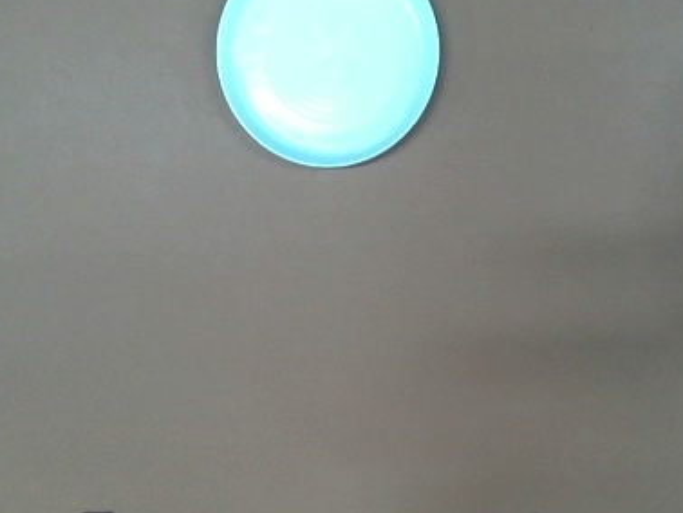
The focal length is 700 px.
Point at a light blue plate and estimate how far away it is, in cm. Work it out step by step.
Pixel: (327, 35)
Edges: (217, 51), (438, 51)
Span in the image = 438 − 217 = 221 px
True span ≈ 18.4 cm
Depth = focal length × true span / span in the image = 700 × 18.4 / 221 = 58.3 cm
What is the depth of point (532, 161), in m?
0.602
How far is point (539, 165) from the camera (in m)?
0.602
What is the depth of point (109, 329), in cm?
64.8
